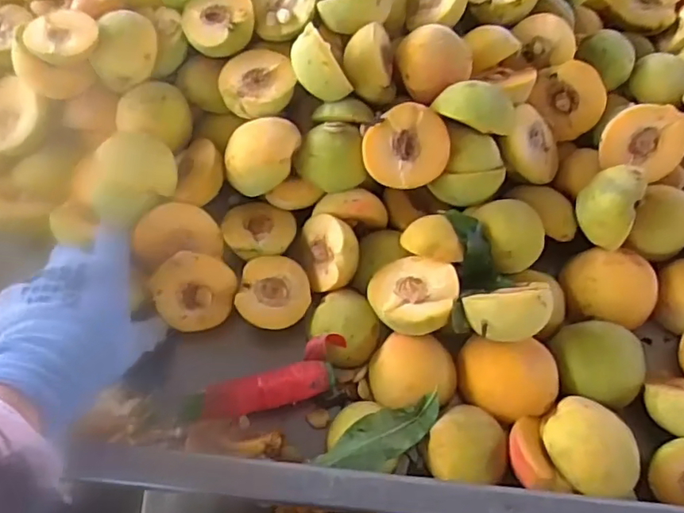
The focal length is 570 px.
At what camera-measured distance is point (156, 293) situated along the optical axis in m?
0.414

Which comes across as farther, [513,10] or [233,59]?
[513,10]

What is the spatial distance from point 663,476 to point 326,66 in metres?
0.361

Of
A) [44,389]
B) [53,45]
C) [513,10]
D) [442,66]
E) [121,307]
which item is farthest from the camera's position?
[513,10]

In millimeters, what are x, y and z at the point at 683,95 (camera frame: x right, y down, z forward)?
(305, -144, 527)

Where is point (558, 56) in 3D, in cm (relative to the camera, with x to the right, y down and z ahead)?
(19.0, -17.6, 51.2)

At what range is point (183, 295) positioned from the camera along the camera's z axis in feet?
1.362

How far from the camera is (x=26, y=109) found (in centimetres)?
43.7

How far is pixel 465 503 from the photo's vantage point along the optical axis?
1.137 ft

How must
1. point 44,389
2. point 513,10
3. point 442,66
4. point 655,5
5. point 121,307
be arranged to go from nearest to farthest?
1. point 44,389
2. point 121,307
3. point 442,66
4. point 513,10
5. point 655,5

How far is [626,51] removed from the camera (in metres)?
0.538

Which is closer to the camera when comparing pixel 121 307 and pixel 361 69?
pixel 121 307

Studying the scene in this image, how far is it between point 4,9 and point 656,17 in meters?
0.632

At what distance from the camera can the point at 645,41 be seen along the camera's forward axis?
61.1 centimetres

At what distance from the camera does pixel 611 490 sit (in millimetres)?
372

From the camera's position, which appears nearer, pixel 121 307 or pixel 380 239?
pixel 121 307

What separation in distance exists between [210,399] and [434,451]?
0.154m

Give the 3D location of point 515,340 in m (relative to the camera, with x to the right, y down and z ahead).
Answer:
(0.116, 0.056, 0.391)

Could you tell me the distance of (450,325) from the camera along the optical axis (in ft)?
1.308

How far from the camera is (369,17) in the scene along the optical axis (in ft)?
1.486

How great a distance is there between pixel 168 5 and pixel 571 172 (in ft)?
1.182

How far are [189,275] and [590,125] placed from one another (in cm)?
35.6

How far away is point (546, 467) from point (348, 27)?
353mm
